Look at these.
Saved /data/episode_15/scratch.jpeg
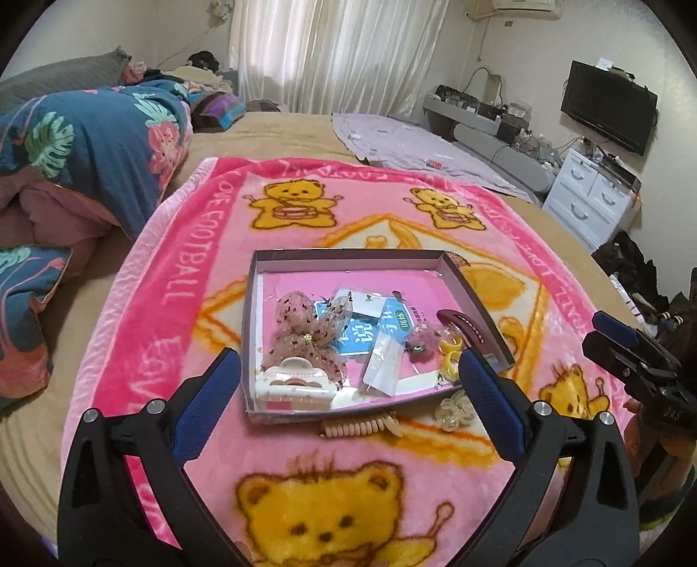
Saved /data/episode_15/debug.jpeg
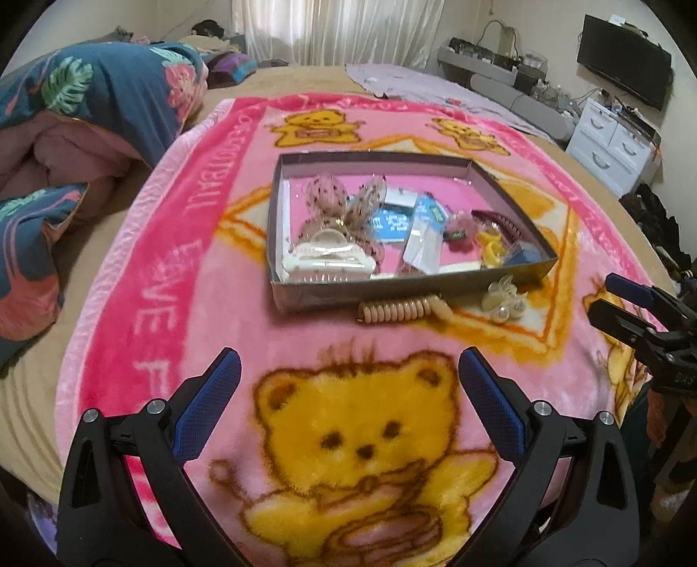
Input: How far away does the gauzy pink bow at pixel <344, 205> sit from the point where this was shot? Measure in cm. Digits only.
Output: 26.5
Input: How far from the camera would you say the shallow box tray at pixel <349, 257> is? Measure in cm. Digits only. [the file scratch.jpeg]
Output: 39.7
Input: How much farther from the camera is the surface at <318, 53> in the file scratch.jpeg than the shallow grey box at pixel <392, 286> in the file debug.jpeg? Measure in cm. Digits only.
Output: 166.7
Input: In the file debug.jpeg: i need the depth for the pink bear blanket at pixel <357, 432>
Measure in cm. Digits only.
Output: 15.7
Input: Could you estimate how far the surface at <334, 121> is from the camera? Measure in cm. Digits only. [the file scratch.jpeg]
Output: 130.5
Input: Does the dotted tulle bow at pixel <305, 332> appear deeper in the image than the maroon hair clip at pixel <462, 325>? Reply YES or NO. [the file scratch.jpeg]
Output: NO.
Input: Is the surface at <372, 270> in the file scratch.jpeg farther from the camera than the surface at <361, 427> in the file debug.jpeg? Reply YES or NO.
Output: YES.
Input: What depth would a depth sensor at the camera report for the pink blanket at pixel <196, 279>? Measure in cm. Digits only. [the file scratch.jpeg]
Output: 34.7
